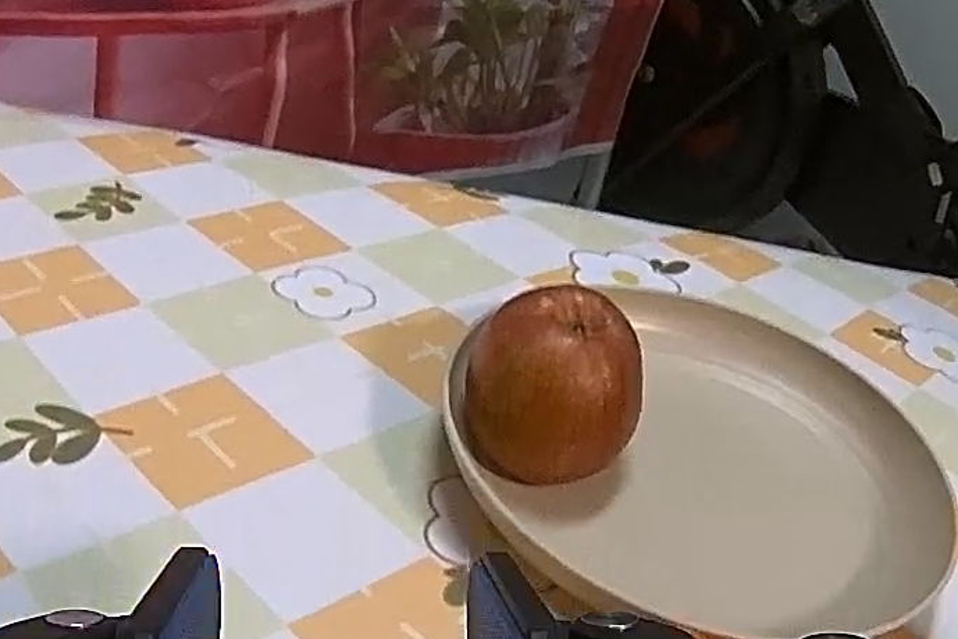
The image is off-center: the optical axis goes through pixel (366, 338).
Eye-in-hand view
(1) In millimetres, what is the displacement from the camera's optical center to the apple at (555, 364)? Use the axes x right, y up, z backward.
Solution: (69, -12, -323)
